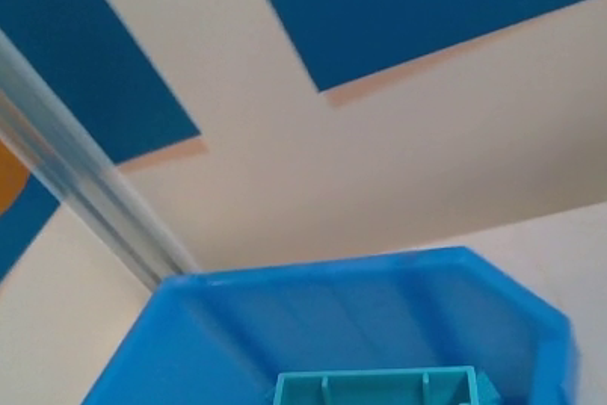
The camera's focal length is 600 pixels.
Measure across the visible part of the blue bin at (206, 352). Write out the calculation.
Physical span ≈ 25.4 cm
Edges: (90, 392), (570, 335)
Span in the image = √((570 - 90)² + (392 - 335)²) = 483 px
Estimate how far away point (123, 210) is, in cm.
53.9
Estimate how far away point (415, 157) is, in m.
0.478
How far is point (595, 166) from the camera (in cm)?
46.0
